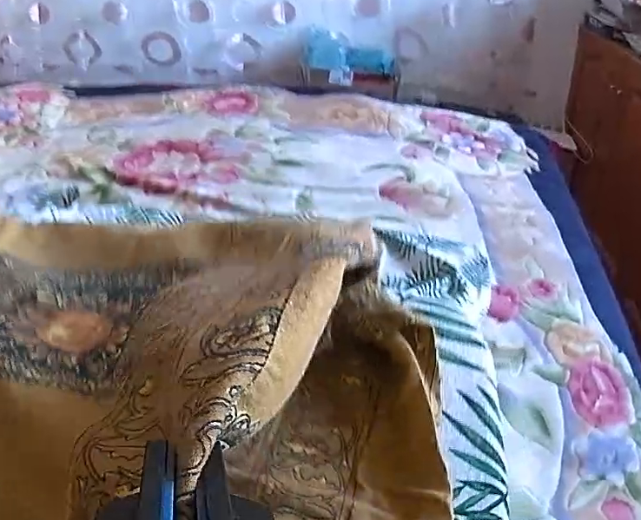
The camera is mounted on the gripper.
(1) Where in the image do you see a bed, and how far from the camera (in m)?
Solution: (x=575, y=424), 0.63 m
